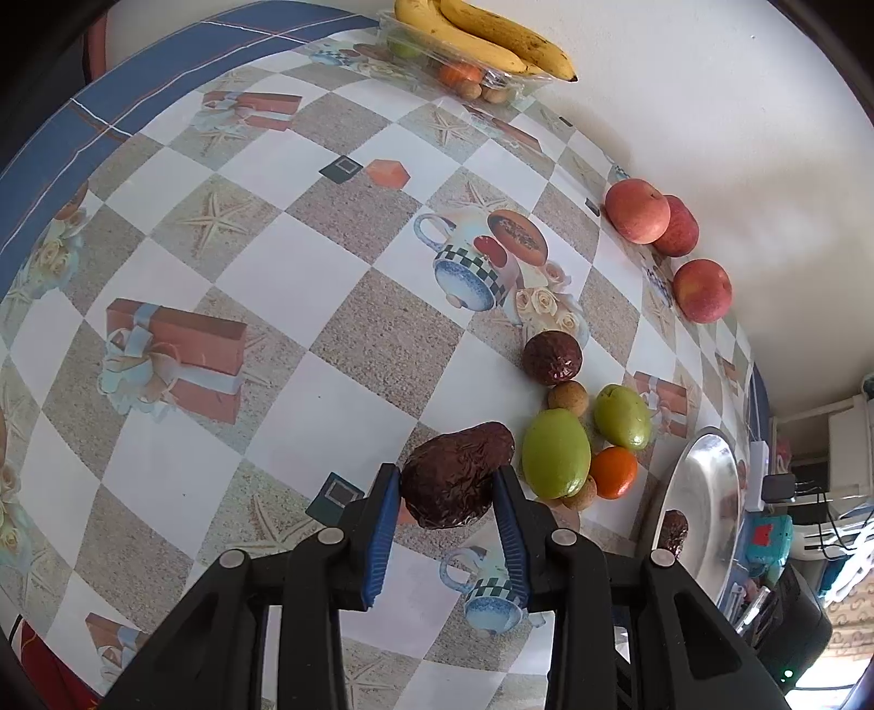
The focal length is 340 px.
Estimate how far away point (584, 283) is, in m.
0.243
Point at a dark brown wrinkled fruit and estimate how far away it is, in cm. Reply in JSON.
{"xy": [447, 474], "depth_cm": 11.6}
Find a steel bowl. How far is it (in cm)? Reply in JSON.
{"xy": [702, 489], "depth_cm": 27.7}
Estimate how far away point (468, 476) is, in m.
0.120
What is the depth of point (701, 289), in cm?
28.1
